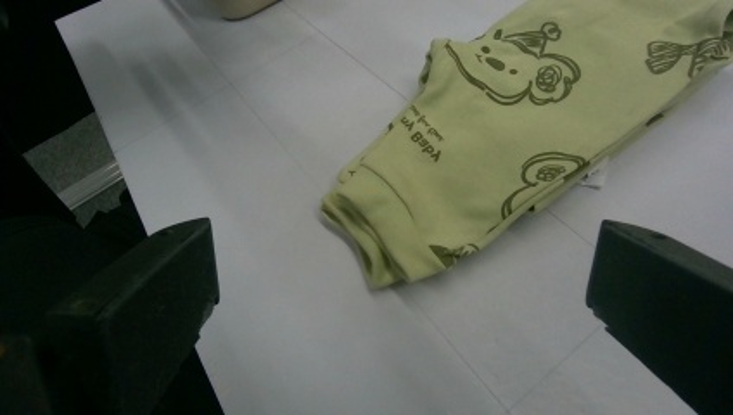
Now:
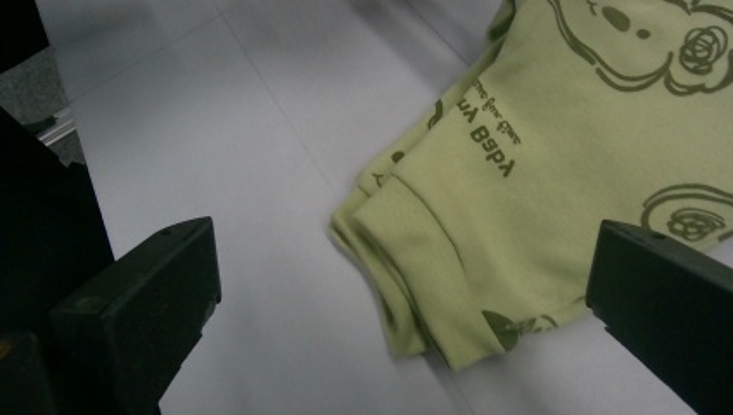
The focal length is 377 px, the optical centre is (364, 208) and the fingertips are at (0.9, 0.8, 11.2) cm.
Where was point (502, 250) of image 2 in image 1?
[438, 207]
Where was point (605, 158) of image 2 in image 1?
[497, 143]
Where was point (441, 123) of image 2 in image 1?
[391, 132]
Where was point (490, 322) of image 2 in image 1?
[433, 250]
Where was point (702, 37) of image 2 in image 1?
[547, 71]
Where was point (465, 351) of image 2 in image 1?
[418, 268]
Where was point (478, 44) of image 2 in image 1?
[414, 87]
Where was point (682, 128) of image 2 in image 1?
[541, 122]
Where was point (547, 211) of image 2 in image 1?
[464, 179]
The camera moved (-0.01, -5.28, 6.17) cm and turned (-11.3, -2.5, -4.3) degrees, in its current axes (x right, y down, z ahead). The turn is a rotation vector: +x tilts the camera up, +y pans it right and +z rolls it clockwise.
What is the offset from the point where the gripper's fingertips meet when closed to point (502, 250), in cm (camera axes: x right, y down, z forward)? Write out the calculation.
Match in image 1: (438, 207)
Lens distortion: small
Without the rotation = (438, 207) rotated by (11.3, 2.5, 4.3) degrees = (460, 138)
Disparity in y = 138 - 250 = -112 px
Pixels from centre = 138 - 208 = -70 px
Depth = (focal length * move down - pixels from centre * move ahead) / disparity = (377 * (-5.28) - (-70) * 6.17) / (-112) = (-1990.56 - (-431.9)) / (-112) = -1558.66 / (-112) = 13.9 cm
Right of the camera = (x - centre x) * depth / focal length = (502 - 364) * 13.9 / 377 = 5.1 cm
Down from the camera = (y - centre y) * depth / focal length = (250 - 208) * 13.9 / 377 = 1.5 cm
Offset = (right, down, depth) - fingertips = (5.1, 1.5, 13.9) - (0.9, 0.8, 11.2) = (4.2, 0.7, 2.7) cm
If I closed now, would that point be between the fingertips? no
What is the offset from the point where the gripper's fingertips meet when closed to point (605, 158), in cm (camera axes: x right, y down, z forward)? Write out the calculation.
Match in image 1: (497, 143)
Lens distortion: small
Without the rotation = (497, 143) rotated by (11.3, 2.5, 4.3) degrees = (531, 73)
Disparity in y = 73 - 158 = -85 px
Pixels from centre = 73 - 208 = -135 px
Depth = (focal length * move down - pixels from centre * move ahead) / disparity = (377 * (-5.28) - (-135) * 6.17) / (-85) = (-1990.56 - (-832.95)) / (-85) = -1157.61 / (-85) = 13.6 cm
Right of the camera = (x - centre x) * depth / focal length = (605 - 364) * 13.6 / 377 = 8.7 cm
Down from the camera = (y - centre y) * depth / focal length = (158 - 208) * 13.6 / 377 = -1.8 cm
Offset = (right, down, depth) - fingertips = (8.7, -1.8, 13.6) - (0.9, 0.8, 11.2) = (7.8, -2.6, 2.4) cm
If I closed now, would that point be between the fingertips? no
